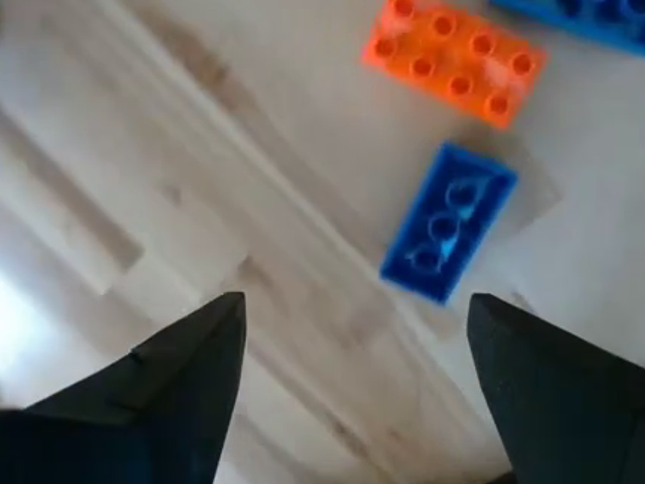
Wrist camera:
If y grows downward from the top of the photo, does the blue block at column 469, row 183 have a bigger y than the orange-red block at column 435, row 45?
[1] yes
[2] no
-> [1] yes
Suppose the gripper grabbed at its current spot and missed the blue block at column 469, row 183; from the camera's view, was the blue block at column 469, row 183 to the right or left of the miss?
[1] left
[2] right
-> [2] right
If paint floods the photo upward from the bottom, does the blue block at column 469, row 183 stay clear of it longer than the orange-red block at column 435, row 45?
[1] yes
[2] no
-> [2] no
Turn this photo upside down. Is the blue block at column 469, row 183 then to the left or right of the gripper?
[1] left
[2] right
-> [1] left
